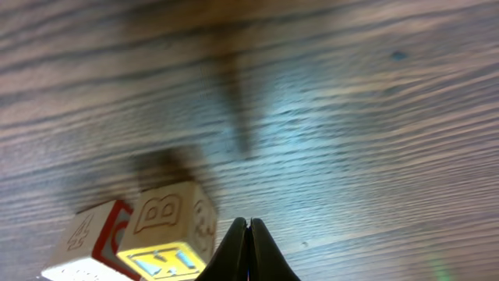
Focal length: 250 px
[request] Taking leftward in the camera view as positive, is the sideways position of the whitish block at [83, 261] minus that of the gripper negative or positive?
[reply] Positive
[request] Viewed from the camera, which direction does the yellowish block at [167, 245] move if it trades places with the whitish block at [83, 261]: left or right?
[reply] Left
